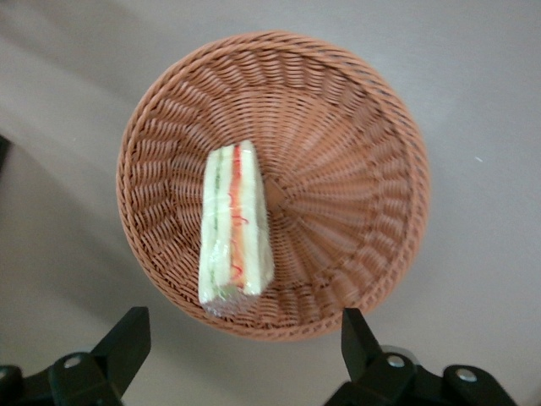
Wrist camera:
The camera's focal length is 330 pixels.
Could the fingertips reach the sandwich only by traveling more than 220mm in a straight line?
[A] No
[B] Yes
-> [A] No
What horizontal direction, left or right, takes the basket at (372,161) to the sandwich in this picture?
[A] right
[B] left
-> [B] left
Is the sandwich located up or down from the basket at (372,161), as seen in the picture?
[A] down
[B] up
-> [A] down
